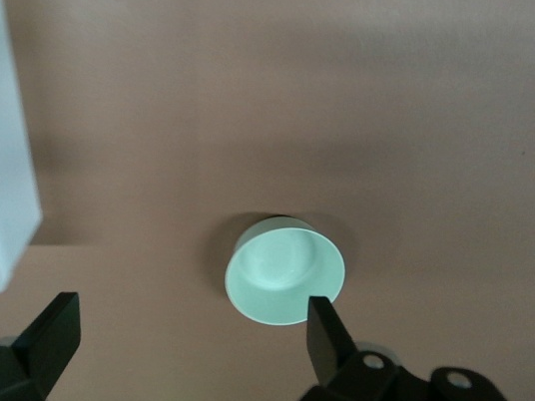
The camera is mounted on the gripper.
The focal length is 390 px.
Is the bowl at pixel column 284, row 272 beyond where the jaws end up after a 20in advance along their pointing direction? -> No.
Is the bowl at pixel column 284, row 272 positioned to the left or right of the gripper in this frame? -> right
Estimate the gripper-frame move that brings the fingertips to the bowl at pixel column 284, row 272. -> Right: 3.3in, down: 3.0in, forward: 10.6in.
